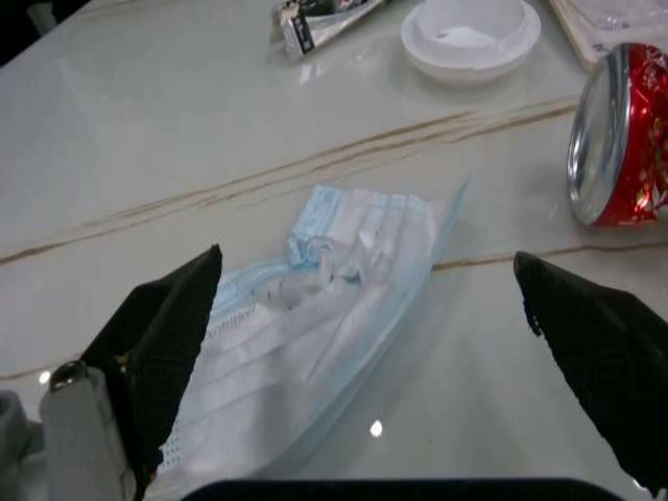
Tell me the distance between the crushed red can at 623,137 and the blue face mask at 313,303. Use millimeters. About 131 millimeters.
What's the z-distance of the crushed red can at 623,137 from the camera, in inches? I'd say 4.7 inches.
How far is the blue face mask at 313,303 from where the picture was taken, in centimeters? Around 16.3 centimeters.
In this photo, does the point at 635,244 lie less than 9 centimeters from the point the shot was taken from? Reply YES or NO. NO
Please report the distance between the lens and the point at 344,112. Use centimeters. The depth is 24.4 centimeters.
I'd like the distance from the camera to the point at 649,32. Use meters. I'd estimate 0.222 meters.
